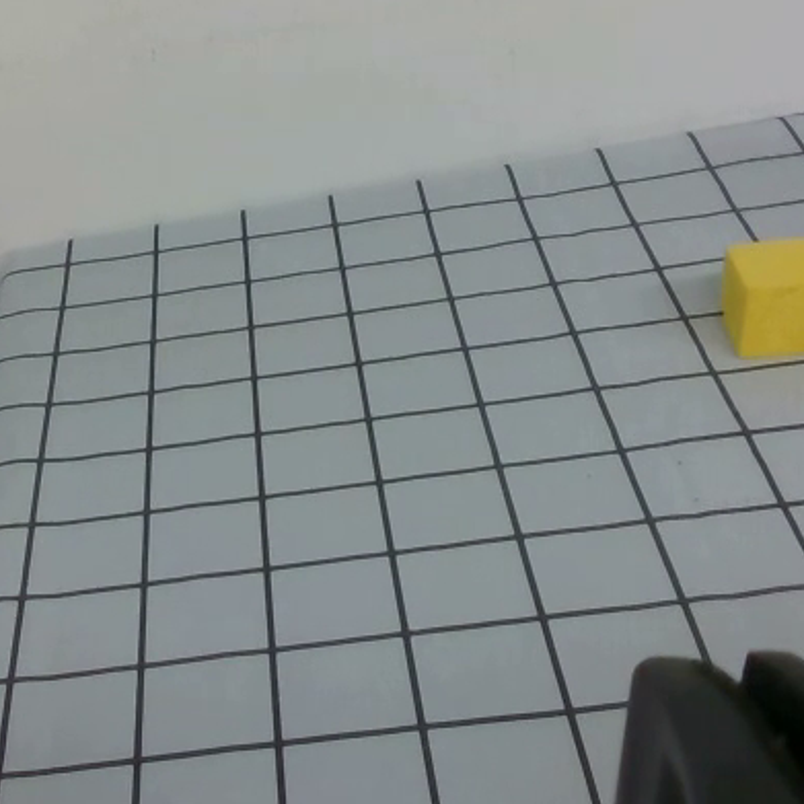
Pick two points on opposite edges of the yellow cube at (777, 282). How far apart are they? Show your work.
Real size ≈ 5.1 cm
Edges: (774, 241), (784, 352)
Size in the image = √((784 - 774)² + (352 - 241)²) = 111 px
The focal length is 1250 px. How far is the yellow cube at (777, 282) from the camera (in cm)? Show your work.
Distance from the camera = focal length × real size / size in the image = 1250 × 5.1 / 111 = 57.4 cm
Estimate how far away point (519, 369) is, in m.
0.600
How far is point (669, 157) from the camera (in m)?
0.726
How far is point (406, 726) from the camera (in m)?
0.452
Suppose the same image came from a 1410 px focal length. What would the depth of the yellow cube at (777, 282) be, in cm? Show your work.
Distance from the camera = focal length × real size / size in the image = 1410 × 5.1 / 111 = 64.8 cm
